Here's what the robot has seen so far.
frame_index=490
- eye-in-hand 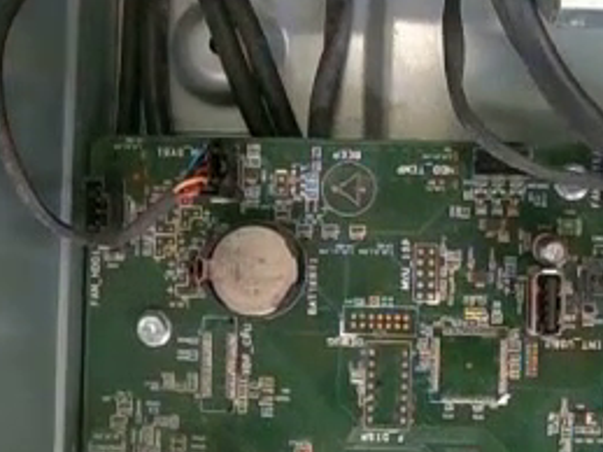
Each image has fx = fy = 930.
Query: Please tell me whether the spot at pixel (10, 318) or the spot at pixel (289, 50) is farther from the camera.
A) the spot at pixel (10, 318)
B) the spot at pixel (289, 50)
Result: B) the spot at pixel (289, 50)
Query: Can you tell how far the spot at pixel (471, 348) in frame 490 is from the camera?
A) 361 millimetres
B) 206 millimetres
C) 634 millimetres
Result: B) 206 millimetres
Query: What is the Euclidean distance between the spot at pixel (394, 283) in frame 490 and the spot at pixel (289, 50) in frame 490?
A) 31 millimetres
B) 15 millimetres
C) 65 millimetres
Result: C) 65 millimetres
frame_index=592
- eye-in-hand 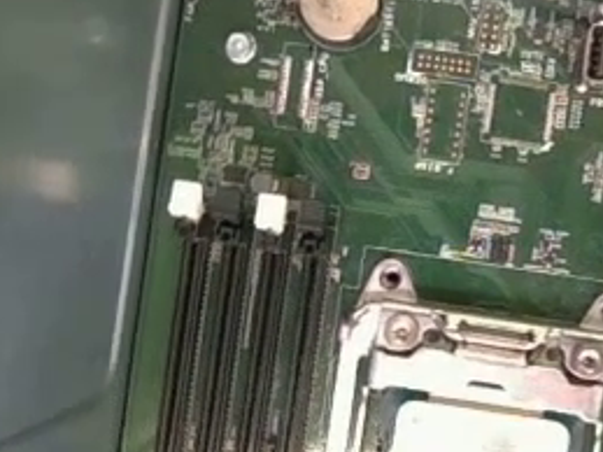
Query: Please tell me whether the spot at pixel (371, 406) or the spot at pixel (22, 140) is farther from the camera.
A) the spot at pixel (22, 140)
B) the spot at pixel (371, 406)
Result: B) the spot at pixel (371, 406)
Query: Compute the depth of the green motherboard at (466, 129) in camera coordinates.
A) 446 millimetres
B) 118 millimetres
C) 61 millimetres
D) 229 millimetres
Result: D) 229 millimetres
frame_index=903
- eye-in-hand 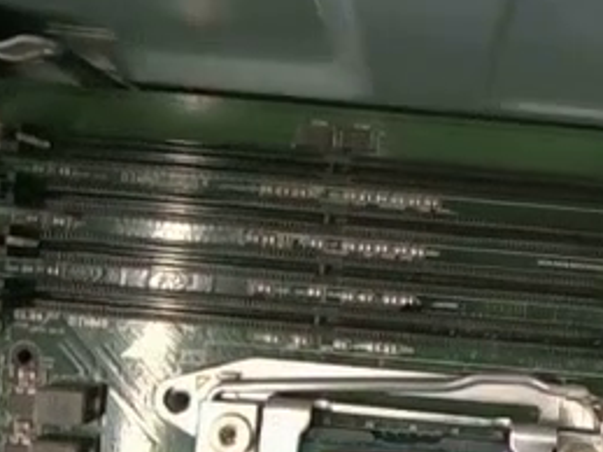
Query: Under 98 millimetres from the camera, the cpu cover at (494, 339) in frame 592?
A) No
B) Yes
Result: A) No
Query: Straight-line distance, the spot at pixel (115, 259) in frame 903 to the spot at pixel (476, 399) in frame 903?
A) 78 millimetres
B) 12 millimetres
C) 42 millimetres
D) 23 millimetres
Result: A) 78 millimetres
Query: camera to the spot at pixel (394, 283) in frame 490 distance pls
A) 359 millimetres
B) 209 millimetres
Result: B) 209 millimetres
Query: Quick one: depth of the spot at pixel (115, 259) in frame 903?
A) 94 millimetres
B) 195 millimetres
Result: B) 195 millimetres
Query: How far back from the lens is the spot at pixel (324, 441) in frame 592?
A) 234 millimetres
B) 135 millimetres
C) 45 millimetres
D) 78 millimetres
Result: A) 234 millimetres
